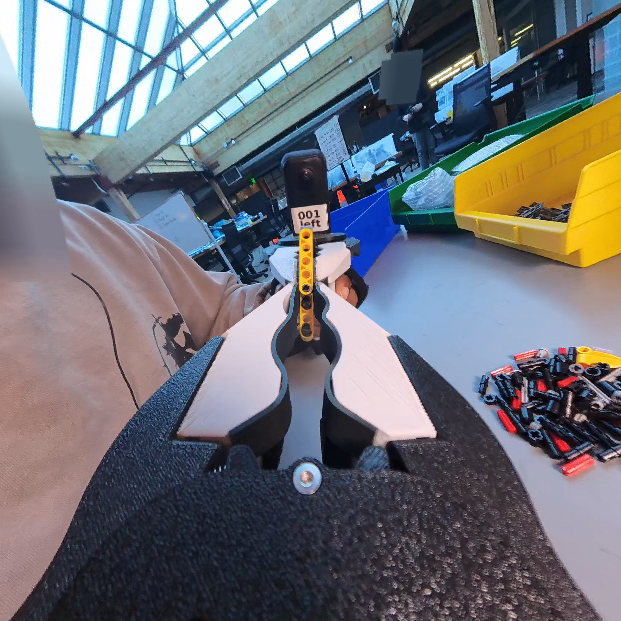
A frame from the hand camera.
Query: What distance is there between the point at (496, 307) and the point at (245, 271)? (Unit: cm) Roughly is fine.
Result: 386 cm
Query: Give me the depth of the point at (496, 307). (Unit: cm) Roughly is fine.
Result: 27 cm
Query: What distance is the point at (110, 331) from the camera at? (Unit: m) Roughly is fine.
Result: 0.26 m
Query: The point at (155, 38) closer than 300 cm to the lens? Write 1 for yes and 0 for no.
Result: 0
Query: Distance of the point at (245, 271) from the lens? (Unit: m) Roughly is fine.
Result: 3.90 m
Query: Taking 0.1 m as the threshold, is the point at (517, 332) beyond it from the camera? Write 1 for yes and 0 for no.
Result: 1
